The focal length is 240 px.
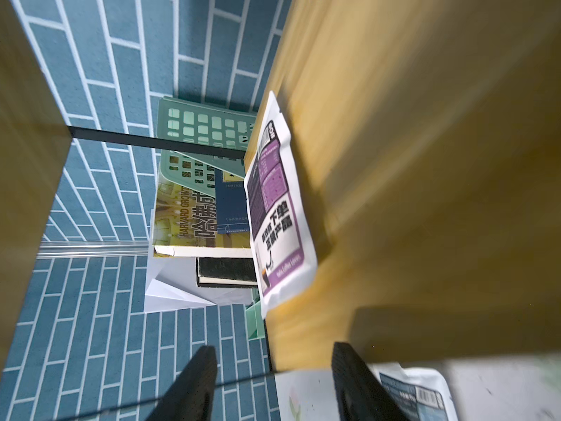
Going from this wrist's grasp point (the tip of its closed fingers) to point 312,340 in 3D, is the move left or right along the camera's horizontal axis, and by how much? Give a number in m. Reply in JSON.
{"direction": "right", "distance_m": 0.022}

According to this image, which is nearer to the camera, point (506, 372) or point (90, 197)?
point (506, 372)

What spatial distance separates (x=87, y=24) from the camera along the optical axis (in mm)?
282

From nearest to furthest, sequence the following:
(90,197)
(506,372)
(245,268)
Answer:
1. (506,372)
2. (245,268)
3. (90,197)

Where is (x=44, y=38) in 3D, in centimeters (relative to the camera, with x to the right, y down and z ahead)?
(-29.3, -19.9, 28.1)

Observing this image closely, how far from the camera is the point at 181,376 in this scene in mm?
72

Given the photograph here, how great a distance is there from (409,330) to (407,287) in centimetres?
1.3

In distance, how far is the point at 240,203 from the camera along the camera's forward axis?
402 millimetres

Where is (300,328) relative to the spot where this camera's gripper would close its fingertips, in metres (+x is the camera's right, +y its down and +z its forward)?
(0.017, 0.013, 0.048)

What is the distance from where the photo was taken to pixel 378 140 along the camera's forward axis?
0.092 meters

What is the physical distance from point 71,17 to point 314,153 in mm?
355

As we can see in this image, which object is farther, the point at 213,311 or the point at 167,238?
the point at 213,311

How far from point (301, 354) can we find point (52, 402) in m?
0.714

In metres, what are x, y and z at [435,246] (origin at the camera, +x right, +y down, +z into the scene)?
(0.045, 0.010, 0.072)

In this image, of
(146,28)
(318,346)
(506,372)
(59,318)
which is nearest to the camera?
(318,346)

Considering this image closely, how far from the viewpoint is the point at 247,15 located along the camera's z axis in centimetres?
31.3

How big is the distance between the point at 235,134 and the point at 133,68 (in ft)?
0.541

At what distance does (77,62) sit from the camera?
0.310m

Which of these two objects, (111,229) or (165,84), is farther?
(111,229)

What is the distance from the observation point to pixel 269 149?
167 millimetres

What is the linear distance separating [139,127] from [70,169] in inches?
7.17

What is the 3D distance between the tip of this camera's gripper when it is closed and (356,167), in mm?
79

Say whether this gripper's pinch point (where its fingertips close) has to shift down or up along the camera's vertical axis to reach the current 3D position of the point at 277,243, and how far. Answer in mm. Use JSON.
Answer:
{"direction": "up", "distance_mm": 34}

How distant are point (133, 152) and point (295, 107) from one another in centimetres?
41.9

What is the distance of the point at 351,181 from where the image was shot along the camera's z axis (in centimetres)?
10.5

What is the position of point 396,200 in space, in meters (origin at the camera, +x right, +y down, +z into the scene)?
(0.040, -0.003, 0.084)

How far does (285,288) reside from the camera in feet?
0.465
